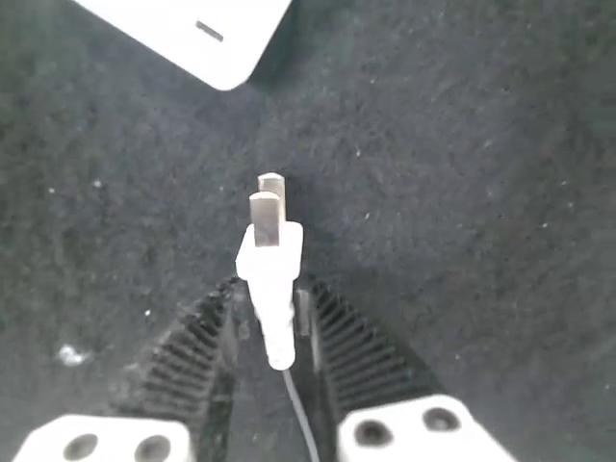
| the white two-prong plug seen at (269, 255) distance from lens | 102 mm |
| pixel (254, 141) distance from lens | 107 mm |
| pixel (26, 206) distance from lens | 108 mm |
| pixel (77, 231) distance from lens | 111 mm |
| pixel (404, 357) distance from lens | 92 mm |
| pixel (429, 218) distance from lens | 117 mm |
